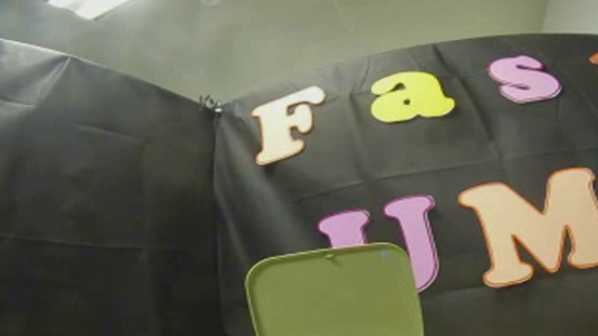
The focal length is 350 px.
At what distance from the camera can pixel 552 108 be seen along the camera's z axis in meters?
0.719

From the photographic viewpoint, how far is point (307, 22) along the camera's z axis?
1.435 meters

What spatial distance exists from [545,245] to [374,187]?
1.490 feet

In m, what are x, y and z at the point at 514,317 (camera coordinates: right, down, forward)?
(0.500, 0.361, 0.597)

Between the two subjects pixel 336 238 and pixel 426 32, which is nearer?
pixel 336 238

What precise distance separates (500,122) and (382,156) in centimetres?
33.4

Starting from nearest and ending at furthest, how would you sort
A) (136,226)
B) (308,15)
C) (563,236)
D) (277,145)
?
1. (563,236)
2. (136,226)
3. (277,145)
4. (308,15)

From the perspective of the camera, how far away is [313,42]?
1401mm

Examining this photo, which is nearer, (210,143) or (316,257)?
(316,257)

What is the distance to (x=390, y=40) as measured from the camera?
1.230 meters

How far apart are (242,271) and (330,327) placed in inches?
26.25

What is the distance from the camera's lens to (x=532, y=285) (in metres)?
0.593

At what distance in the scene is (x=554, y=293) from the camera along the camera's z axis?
560mm

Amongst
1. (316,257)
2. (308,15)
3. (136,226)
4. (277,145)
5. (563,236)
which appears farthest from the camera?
(308,15)

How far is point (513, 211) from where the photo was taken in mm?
663

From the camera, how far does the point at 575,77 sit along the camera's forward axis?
2.337ft

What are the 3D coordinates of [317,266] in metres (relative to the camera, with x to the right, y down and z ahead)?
(0.019, 0.121, 0.355)

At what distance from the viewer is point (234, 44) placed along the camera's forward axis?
58.88 inches

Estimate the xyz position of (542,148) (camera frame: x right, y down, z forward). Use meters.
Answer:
(0.584, -0.099, 0.691)

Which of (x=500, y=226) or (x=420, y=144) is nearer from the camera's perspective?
(x=500, y=226)

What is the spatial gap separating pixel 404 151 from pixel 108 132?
77.8 centimetres

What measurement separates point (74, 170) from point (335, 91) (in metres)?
0.792

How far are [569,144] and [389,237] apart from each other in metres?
0.547
